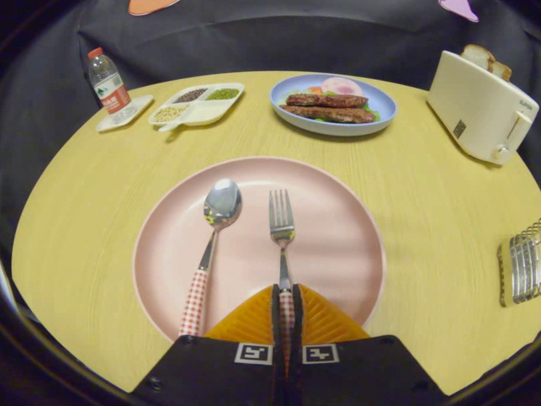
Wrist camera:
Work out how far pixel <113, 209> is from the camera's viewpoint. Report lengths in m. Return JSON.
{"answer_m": 0.223}
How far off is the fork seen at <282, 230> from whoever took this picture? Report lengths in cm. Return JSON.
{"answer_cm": 18.3}
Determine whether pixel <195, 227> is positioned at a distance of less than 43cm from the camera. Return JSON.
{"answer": true}
